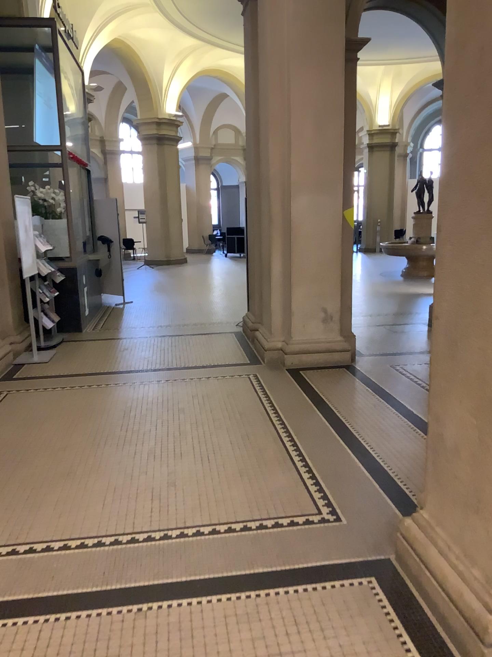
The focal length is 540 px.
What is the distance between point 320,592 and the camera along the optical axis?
2254 millimetres

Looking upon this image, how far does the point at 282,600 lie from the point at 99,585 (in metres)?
0.78

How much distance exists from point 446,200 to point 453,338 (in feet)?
1.69

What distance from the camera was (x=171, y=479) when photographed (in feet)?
10.7

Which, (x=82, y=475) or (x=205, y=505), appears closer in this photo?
(x=205, y=505)

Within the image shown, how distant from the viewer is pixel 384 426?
4000 mm

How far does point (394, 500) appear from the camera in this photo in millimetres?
2969

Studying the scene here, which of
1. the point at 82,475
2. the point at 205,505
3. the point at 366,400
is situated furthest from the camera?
the point at 366,400

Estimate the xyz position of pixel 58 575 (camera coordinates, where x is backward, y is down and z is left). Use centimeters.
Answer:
(-241, 112, 82)

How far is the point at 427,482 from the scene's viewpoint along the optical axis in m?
2.19

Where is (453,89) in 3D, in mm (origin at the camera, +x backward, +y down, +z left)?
(-1916, -813, -734)

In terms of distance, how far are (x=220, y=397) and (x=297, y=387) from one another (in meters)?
0.73

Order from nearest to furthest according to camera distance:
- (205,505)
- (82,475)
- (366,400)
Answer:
(205,505), (82,475), (366,400)

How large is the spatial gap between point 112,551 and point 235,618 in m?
0.74

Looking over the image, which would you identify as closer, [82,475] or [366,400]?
[82,475]

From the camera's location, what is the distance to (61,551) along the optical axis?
2.57 meters

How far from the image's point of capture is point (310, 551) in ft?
8.30

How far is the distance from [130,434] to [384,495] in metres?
1.87

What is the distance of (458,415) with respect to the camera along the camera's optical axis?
2027 mm

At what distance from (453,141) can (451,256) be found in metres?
0.41

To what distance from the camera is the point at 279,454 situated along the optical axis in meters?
3.57

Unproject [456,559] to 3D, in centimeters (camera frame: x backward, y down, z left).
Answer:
(-201, 88, -78)
